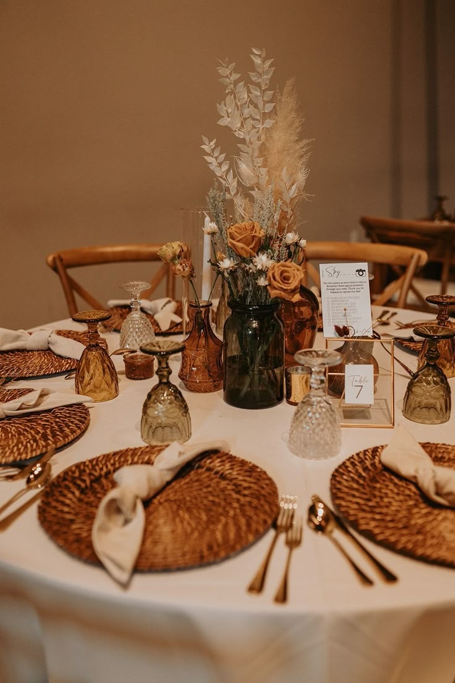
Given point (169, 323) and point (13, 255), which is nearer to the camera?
point (169, 323)

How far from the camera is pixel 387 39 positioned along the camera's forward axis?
4.34 metres

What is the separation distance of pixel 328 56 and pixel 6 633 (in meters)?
4.05

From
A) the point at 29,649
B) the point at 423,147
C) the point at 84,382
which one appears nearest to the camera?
the point at 29,649

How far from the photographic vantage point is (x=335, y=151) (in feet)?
13.5

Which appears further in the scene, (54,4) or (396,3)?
(396,3)

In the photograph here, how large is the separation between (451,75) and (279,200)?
185 inches

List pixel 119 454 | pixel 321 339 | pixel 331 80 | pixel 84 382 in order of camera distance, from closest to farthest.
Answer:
pixel 119 454, pixel 84 382, pixel 321 339, pixel 331 80

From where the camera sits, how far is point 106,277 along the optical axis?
124 inches

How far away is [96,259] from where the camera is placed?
232 cm

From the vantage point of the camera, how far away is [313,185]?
159 inches

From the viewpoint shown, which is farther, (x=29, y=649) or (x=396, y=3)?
(x=396, y=3)

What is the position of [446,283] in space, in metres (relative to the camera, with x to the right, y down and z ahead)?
(1.16, -0.31, 3.05)

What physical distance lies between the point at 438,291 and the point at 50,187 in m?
2.22

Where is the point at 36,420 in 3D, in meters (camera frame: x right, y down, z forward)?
(-0.35, 0.15, 1.07)

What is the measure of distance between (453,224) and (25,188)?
208cm

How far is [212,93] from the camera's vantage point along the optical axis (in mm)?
3264

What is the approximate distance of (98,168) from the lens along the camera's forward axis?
2.93 m

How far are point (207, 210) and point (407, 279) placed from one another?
1031 millimetres

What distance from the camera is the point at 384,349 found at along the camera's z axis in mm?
1378

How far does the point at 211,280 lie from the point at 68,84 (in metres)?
1.82

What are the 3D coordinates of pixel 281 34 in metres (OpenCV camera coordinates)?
(0.34, -1.91, 3.60)

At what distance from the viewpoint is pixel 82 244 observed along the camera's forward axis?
2.97m
